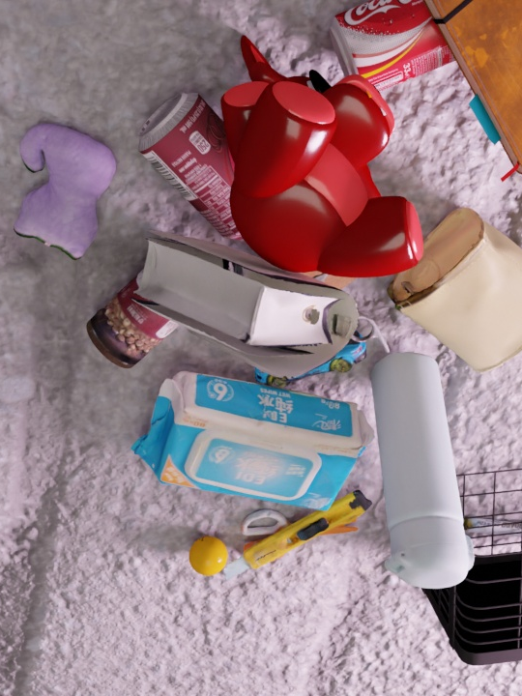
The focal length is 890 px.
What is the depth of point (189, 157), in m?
0.669
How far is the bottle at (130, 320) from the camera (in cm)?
75.8
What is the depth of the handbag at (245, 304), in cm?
68.2
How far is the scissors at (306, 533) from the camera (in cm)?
93.6
